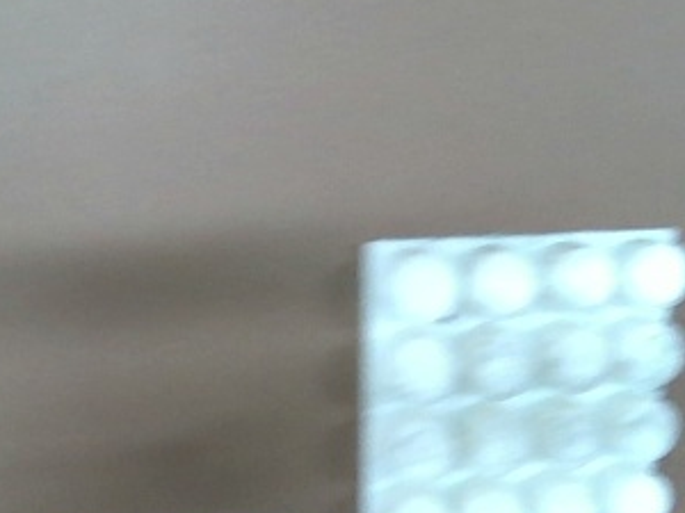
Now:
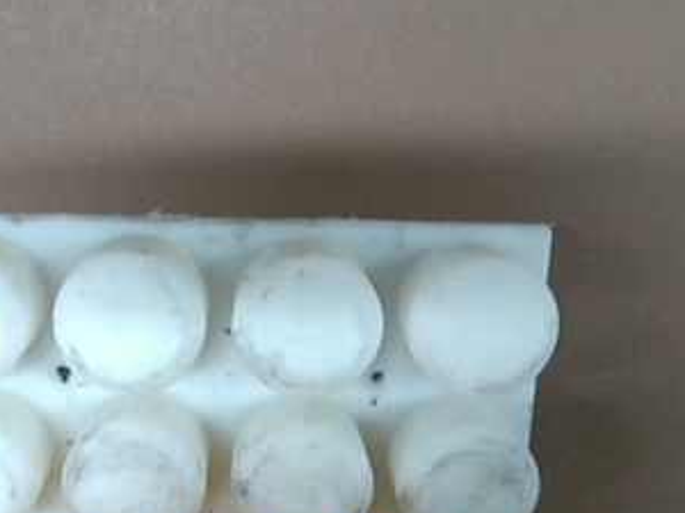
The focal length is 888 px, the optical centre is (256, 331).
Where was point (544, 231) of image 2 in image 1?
[673, 231]
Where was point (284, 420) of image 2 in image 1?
[561, 331]
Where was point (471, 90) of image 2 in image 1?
[630, 167]
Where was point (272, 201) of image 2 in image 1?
[537, 225]
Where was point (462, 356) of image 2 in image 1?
[651, 292]
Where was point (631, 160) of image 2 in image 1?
out of view
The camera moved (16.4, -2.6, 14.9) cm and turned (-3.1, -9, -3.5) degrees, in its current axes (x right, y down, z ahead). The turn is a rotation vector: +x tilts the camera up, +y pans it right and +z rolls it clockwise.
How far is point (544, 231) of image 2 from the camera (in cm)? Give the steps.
In image 1: (673, 231)
Lens distortion: small
Corrected for the turn = (673, 231) rotated by (3.1, 9, 3.5) degrees = (870, 203)
Disparity in x = 870 − 544 = 326 px
Pixels from centre = 870 − 256 = 614 px
Depth = (focal length × move right − pixels from centre × move ahead) ÷ disparity = (888 × 16.4 − 614 × 14.9) ÷ 326 = (14563.2 − 9148.6) ÷ 326 = 5414.6 ÷ 326 = 16.6 cm
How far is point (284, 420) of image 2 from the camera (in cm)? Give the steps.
In image 1: (561, 331)
Lens distortion: small
Corrected for the turn = (561, 331) rotated by (3.1, 9, 3.5) degrees = (728, 306)
Disparity in x = 728 − 284 = 444 px
Pixels from centre = 728 − 256 = 472 px
Depth = (focal length × move right − pixels from centre × move ahead) ÷ disparity = (888 × 16.4 − 472 × 14.9) ÷ 444 = (14563.2 − 7032.8) ÷ 444 = 7530.4 ÷ 444 = 17.0 cm
